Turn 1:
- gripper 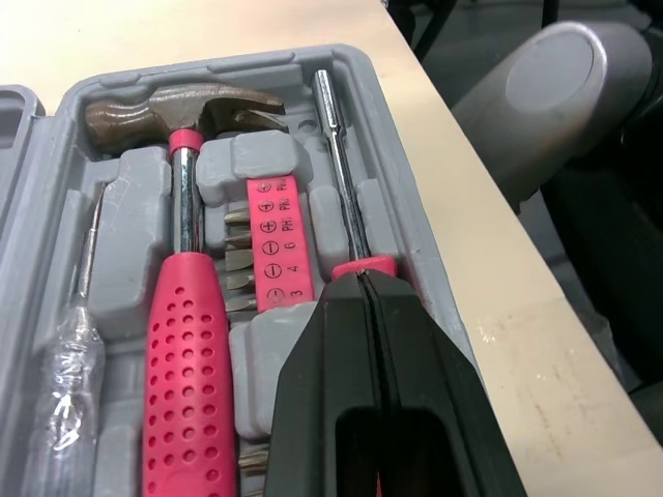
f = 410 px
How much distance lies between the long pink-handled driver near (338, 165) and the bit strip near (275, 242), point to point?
They're about 0.041 m apart.
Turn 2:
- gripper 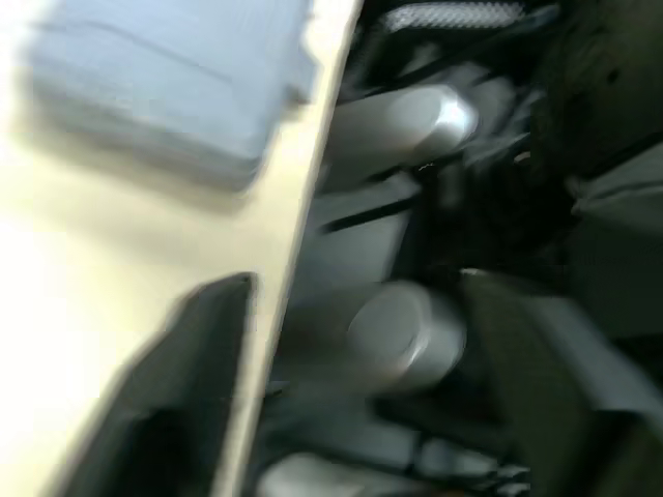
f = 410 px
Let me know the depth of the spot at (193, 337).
Its depth is about 0.071 m.
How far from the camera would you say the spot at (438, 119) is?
Somewhere near 0.440 m.
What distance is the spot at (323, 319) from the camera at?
0.436 m.
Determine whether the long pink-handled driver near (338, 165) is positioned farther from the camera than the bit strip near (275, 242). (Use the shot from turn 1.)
yes
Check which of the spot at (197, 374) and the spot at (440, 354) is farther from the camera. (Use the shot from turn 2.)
The spot at (440, 354) is deeper.
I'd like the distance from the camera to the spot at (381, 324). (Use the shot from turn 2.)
It's 0.372 m away.
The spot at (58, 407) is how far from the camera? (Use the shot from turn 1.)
About 0.102 m from the camera.
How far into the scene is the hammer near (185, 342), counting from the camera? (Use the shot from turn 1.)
Depth: 0.108 m.
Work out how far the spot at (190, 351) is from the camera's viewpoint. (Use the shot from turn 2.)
I'd say 0.068 m.
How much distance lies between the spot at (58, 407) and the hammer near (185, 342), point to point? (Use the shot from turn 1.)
Roughly 0.035 m in a straight line.
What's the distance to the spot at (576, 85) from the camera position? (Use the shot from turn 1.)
That's 0.253 m.
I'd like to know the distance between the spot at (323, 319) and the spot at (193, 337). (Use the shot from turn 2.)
I'd say 0.371 m.
